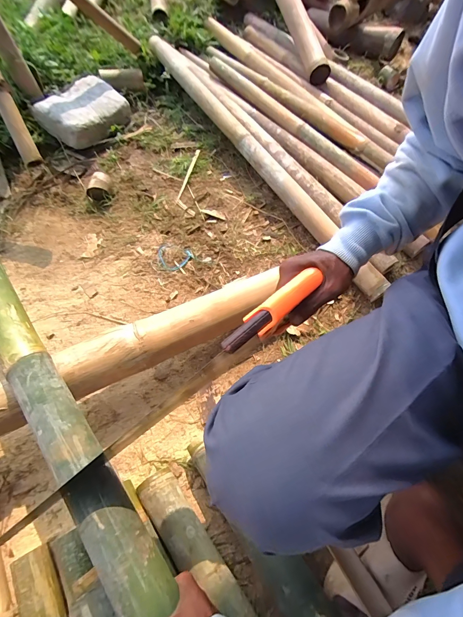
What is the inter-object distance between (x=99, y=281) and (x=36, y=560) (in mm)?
525

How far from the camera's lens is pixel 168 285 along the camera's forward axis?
740 mm

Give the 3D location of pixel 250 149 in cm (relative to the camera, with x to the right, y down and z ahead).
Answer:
(5.4, -45.2, 85.0)

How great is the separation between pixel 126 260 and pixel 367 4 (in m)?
1.32

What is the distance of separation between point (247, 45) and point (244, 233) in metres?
0.90

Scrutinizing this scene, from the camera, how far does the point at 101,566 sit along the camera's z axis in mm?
330

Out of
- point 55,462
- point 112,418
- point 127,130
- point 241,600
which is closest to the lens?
point 55,462

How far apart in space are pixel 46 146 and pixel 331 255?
97.8 cm

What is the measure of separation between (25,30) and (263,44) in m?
0.84

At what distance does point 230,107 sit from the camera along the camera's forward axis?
91.5cm

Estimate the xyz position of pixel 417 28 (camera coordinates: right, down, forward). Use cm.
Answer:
(82.2, -123.8, 131.7)

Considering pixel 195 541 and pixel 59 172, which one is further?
pixel 59 172

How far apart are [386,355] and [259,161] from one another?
74.1cm

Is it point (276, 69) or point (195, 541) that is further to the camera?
point (276, 69)

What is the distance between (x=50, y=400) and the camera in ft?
1.33

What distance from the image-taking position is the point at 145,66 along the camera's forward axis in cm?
102.9

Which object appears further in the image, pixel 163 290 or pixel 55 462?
pixel 163 290

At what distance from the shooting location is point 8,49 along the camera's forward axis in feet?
2.73

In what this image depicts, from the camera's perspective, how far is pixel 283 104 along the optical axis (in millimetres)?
988

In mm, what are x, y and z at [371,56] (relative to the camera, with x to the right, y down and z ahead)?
(531, -956, 1131)

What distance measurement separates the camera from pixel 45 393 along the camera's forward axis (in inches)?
16.12

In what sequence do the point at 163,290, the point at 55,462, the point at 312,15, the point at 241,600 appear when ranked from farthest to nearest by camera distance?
the point at 312,15 > the point at 163,290 > the point at 241,600 > the point at 55,462

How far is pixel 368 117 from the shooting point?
956 millimetres
